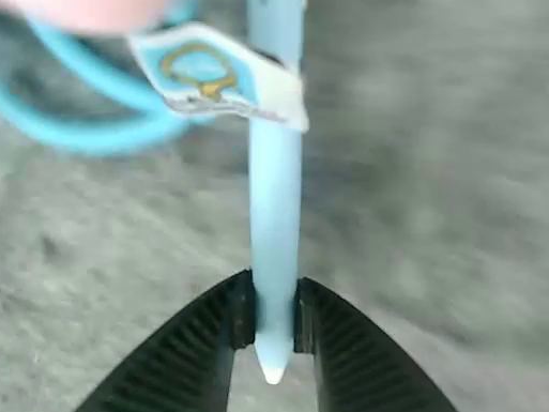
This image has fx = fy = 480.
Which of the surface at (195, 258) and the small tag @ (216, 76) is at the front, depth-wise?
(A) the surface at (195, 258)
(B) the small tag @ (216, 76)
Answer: B
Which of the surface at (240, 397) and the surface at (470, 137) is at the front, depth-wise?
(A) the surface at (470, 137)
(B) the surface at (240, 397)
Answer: A
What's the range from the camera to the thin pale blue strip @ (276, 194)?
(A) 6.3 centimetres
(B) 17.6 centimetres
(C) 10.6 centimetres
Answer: C
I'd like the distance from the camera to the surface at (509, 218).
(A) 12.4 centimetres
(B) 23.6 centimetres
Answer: A
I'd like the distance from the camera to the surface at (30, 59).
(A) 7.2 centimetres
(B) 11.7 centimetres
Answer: B
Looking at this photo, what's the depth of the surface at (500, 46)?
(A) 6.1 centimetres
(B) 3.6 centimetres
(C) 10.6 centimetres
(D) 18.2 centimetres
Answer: C
